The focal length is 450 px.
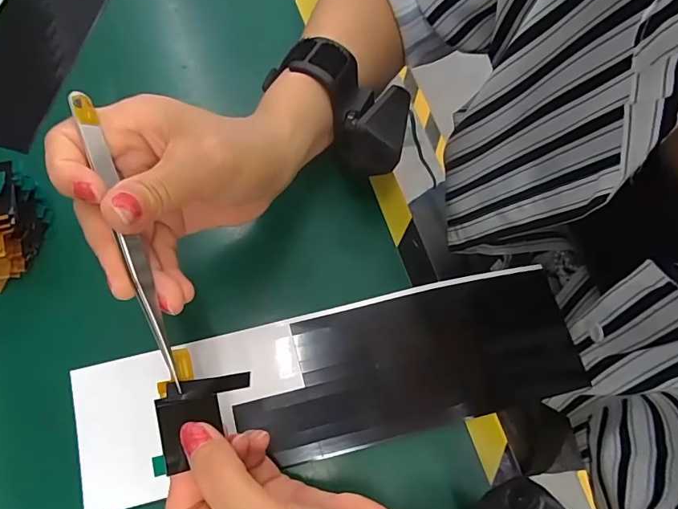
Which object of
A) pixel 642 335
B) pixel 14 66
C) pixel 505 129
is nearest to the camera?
pixel 642 335

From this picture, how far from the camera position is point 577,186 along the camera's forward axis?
0.902 ft

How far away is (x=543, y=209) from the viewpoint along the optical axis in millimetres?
306

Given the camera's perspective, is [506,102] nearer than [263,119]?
No

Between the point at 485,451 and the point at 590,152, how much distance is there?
0.17m

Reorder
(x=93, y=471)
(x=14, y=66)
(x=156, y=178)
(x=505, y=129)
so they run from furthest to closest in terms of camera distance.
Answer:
1. (x=14, y=66)
2. (x=505, y=129)
3. (x=93, y=471)
4. (x=156, y=178)

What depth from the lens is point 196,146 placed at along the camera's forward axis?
19.6cm

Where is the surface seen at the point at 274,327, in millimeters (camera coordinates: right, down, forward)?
(-41, 46, 277)

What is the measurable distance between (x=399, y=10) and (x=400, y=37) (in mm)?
15

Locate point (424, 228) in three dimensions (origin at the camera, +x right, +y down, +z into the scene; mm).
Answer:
(89, -25, 501)

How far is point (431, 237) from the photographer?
0.49 m

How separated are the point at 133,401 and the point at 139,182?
14.2 cm

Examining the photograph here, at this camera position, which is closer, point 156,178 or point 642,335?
point 156,178

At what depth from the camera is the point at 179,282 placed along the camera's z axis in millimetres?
198

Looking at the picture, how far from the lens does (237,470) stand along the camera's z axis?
0.17 metres

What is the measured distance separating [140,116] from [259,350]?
0.14 meters

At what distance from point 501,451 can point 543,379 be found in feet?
0.28

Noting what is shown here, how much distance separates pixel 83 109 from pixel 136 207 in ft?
0.17

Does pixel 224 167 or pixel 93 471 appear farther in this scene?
pixel 93 471

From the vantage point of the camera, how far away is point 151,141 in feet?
0.65

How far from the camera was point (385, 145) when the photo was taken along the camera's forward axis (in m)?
0.27

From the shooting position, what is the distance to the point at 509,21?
28.0 centimetres

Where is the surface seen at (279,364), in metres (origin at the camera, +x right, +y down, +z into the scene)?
(-0.037, 0.068, 0.268)
